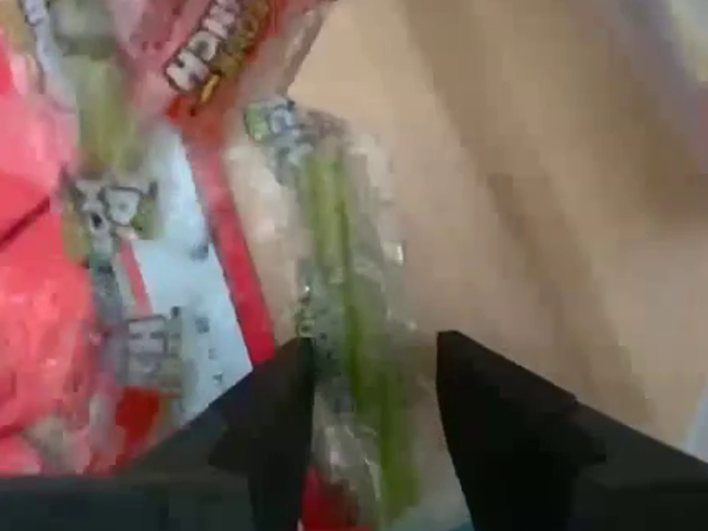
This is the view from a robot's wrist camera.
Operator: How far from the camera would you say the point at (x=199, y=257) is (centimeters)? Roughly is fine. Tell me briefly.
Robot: The point at (x=199, y=257) is at a depth of 10 cm.
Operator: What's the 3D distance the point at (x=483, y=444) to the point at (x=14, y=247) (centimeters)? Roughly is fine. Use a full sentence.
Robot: The vector from the point at (x=483, y=444) to the point at (x=14, y=247) has a length of 9 cm.
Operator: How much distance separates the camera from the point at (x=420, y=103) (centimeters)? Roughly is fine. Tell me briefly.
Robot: The depth of the point at (x=420, y=103) is 10 cm.
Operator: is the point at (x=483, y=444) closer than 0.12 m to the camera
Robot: Yes.
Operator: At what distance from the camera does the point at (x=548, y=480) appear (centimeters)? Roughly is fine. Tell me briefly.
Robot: The point at (x=548, y=480) is at a depth of 6 cm.
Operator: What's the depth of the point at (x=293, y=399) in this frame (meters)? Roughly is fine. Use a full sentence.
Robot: Looking through the camera, the point at (x=293, y=399) is about 0.08 m away.
